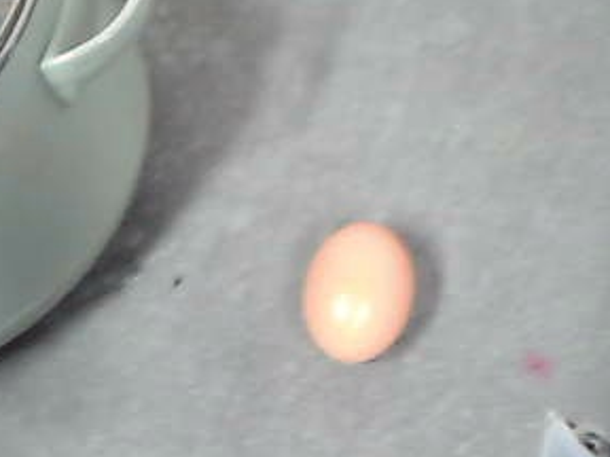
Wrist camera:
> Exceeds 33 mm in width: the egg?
yes
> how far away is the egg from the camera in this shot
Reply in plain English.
The distance between the lens and the egg is 372 mm.
